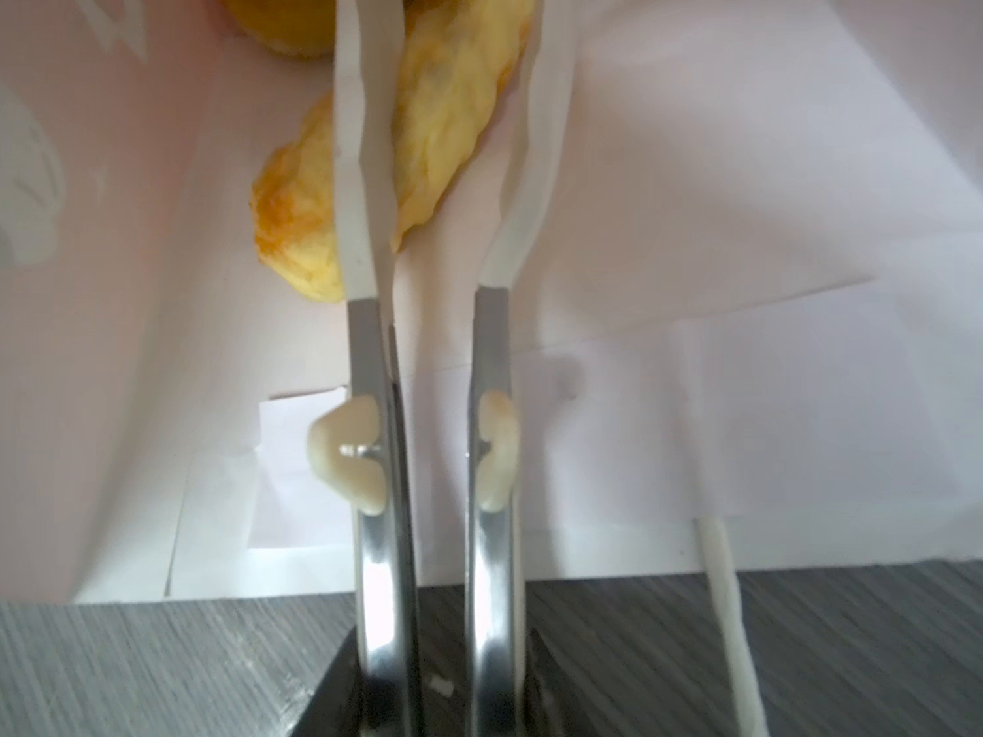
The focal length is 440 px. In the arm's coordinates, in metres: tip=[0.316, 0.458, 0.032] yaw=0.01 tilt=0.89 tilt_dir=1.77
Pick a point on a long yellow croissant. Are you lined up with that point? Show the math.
Long yellow croissant: at (435, 136)
Where the gripper would land, going straight down: (453, 641)
Offset right in the picture ≈ 0.004 m
Offset up in the picture ≈ 0.113 m
Picture right, in the arm's axes = (cos(yaw), sin(yaw)) = (cos(0.01), sin(0.01)) = (1.000, 0.010)
Picture up, in the arm's axes = (-sin(yaw), cos(yaw)) = (-0.010, 1.000)
Move = offset right · picture right + offset up · picture up = 0.004 · (1.000, 0.010) + 0.113 · (-0.010, 1.000) = (0.003, 0.113) m
New position = tip + move = (0.316, 0.458) + (0.003, 0.113) = (0.319, 0.571) m
Distance to move = √(0.003² + 0.113²) = 0.113 m
Lined up (within 0.02 m)? 0.113 ≥ 0.02, so no
